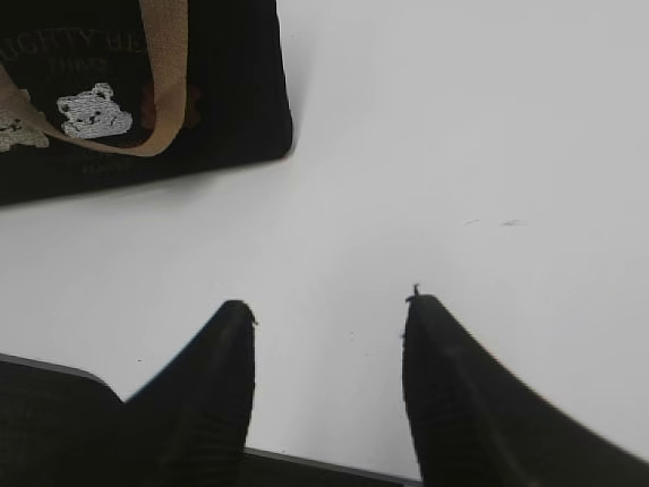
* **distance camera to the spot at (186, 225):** 0.377 meters
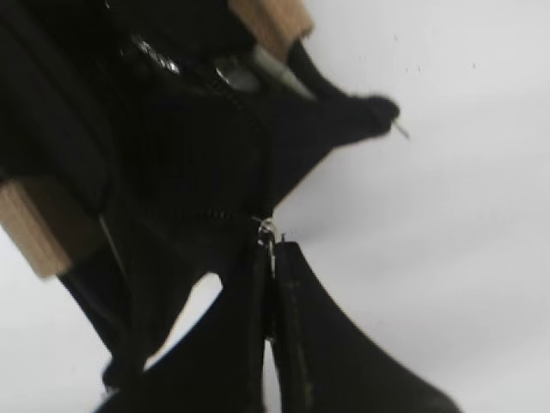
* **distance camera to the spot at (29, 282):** 0.291 meters
